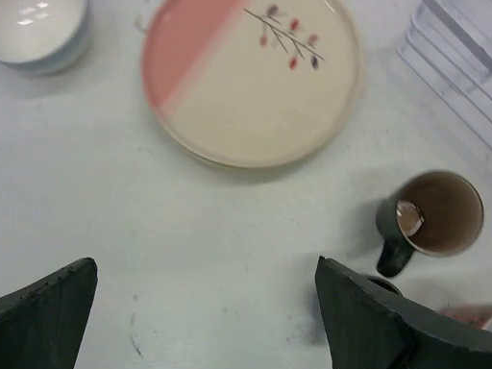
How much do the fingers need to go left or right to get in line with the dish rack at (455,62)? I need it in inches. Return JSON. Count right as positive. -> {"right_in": 9.8}
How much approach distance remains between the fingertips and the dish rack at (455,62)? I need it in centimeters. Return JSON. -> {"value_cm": 29.4}
